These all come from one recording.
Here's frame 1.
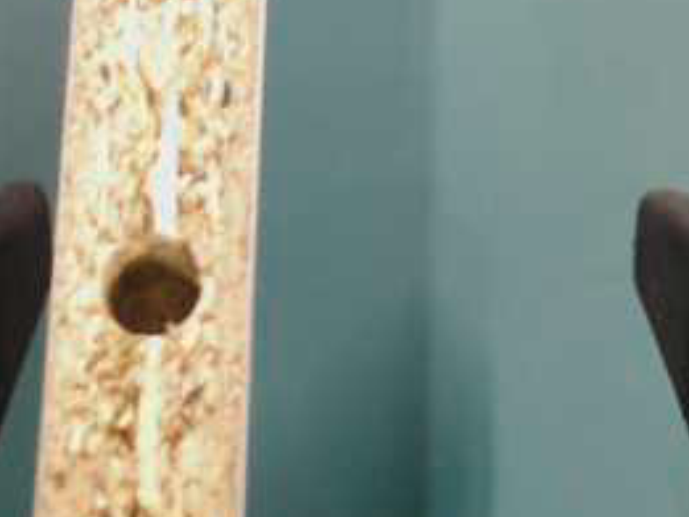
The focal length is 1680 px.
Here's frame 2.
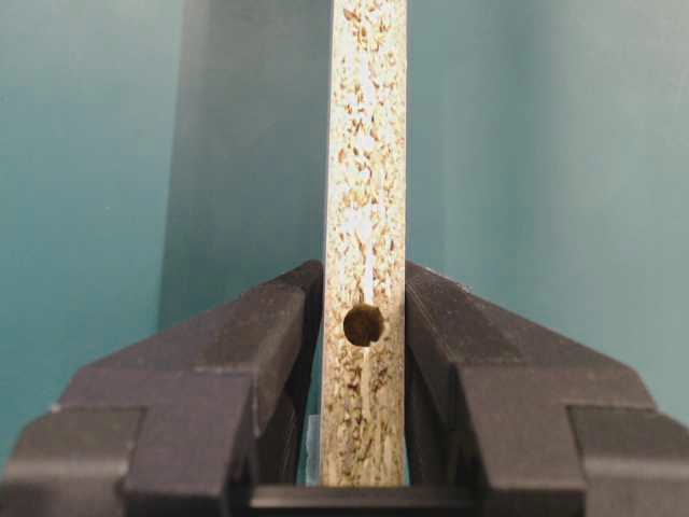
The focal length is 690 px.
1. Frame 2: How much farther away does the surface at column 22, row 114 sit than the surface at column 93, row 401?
104 millimeters
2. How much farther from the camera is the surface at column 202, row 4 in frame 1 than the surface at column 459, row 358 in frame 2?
42 millimeters
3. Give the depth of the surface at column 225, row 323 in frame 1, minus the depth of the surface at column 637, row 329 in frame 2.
-54 millimeters
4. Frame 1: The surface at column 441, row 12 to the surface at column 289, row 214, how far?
28 millimeters
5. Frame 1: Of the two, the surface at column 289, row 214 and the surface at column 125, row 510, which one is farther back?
The surface at column 289, row 214
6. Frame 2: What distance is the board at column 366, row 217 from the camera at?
128 millimeters
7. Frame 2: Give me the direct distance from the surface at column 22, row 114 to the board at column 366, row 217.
107 millimeters
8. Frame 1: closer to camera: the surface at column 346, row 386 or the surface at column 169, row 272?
The surface at column 169, row 272
